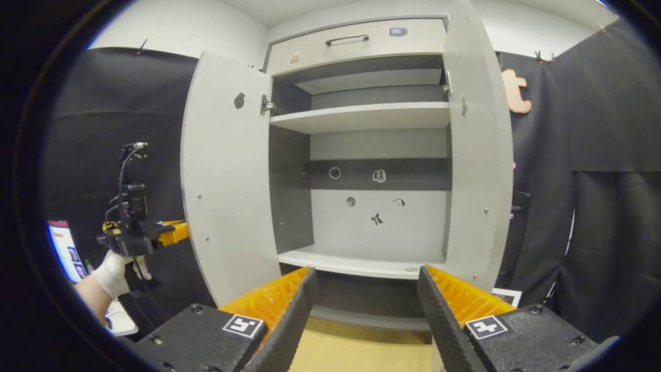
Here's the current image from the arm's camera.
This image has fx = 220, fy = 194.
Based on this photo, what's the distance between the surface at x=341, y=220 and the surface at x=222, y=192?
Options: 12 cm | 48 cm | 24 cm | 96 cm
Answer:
48 cm
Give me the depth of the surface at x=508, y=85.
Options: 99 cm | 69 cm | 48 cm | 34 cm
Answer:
69 cm
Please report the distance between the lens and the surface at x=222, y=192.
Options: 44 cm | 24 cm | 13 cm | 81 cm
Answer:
44 cm
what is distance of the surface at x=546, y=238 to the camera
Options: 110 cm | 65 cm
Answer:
65 cm
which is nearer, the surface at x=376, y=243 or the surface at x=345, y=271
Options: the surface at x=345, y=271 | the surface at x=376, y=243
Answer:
the surface at x=345, y=271
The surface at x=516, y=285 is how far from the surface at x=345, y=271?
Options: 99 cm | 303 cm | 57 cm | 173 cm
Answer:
99 cm
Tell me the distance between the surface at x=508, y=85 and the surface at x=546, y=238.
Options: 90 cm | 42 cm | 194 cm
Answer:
90 cm
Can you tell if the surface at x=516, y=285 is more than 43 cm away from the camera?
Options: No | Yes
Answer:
Yes
